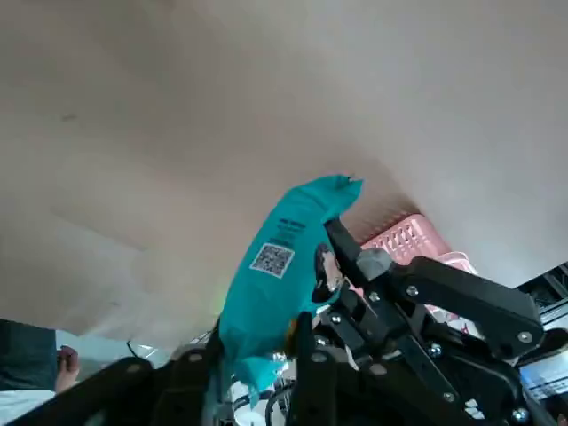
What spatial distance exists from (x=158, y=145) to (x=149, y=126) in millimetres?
32

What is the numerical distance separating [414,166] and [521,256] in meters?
0.635

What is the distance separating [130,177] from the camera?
53.7cm

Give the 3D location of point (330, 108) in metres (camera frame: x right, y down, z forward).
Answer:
(0.069, -0.167, 0.528)

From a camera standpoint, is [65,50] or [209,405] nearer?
[209,405]

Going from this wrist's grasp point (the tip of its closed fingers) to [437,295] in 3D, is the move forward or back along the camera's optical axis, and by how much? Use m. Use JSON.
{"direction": "forward", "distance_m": 0.064}

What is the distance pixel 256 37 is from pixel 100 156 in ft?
0.915

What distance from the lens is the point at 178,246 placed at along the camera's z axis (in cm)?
67.3

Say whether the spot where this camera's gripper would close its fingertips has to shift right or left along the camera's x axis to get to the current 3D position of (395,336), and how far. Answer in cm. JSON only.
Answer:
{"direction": "right", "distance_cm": 8.1}

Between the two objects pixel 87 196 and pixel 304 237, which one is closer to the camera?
pixel 304 237

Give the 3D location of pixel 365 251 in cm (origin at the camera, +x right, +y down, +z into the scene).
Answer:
(5.8, 2.4, 25.0)

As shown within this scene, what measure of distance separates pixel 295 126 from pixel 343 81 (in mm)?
96

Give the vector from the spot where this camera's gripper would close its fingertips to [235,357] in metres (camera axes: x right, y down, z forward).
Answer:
(-0.010, 0.000, -0.030)

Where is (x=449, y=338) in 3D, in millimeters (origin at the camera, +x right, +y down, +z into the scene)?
(107, 79, 224)

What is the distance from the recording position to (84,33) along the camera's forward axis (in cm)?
38.7

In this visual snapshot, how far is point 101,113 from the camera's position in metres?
0.456

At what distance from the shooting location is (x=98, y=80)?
0.426 meters

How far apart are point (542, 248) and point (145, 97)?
1140 millimetres

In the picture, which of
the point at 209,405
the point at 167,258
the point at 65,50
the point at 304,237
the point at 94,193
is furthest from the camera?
the point at 167,258

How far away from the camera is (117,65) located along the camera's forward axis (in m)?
0.419

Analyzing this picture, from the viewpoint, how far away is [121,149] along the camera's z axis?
50.0 centimetres

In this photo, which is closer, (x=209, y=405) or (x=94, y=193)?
(x=209, y=405)

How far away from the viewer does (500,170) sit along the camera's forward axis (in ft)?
2.363

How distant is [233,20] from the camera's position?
41.2cm

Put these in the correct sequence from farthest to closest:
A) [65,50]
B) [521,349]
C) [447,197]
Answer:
[447,197] > [65,50] > [521,349]

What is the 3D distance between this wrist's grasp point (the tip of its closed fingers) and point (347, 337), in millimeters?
108

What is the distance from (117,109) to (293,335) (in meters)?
0.440
